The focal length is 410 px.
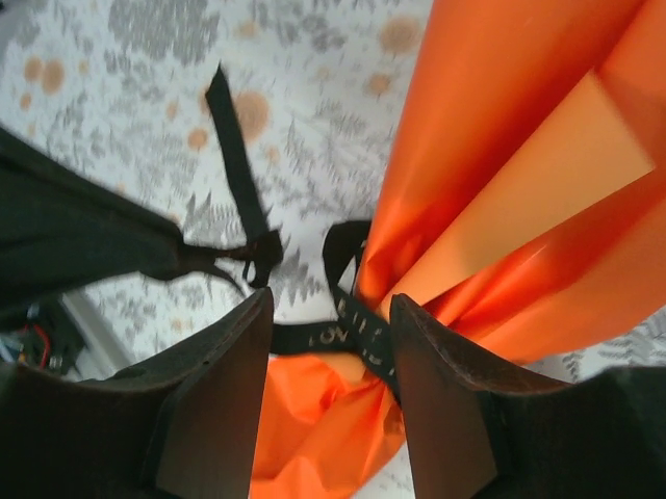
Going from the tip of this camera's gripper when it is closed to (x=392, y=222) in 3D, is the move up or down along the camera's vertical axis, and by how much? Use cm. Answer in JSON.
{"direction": "up", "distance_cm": 3.3}

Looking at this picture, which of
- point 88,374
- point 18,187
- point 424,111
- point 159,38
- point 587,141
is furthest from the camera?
point 88,374

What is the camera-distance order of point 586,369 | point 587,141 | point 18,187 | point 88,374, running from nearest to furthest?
point 18,187
point 587,141
point 586,369
point 88,374

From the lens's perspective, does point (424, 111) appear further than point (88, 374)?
No

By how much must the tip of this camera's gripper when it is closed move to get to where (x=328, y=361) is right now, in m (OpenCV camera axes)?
(-0.003, 0.053, 0.112)

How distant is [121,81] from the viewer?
1.376ft

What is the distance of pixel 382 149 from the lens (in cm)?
30.4

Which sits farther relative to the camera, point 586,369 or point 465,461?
point 586,369

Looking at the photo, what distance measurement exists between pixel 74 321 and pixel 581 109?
49.2 cm

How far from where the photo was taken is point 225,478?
8.8 centimetres

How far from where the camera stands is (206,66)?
374 millimetres

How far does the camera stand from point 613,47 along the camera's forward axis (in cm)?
18.6

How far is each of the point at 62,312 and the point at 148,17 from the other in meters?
0.33

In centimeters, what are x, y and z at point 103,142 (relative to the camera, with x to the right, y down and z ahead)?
(-24.4, -11.1, 42.8)

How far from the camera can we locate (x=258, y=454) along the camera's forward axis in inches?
10.60

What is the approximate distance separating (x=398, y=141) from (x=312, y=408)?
7.10 inches

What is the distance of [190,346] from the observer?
9.2 centimetres

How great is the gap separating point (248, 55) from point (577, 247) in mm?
300

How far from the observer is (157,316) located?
391mm

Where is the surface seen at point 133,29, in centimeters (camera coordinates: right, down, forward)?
(-20.6, -22.3, 41.4)

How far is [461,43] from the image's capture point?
195 mm

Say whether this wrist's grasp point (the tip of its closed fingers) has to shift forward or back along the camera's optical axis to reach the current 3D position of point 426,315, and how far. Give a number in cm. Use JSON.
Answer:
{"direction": "back", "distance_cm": 3.3}

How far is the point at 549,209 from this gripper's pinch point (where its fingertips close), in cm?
9.6

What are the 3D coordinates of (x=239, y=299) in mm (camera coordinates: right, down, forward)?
(-82, 45, 353)

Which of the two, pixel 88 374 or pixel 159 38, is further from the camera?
pixel 88 374

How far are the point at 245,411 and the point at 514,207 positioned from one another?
0.455 feet

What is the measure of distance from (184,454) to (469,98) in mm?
189
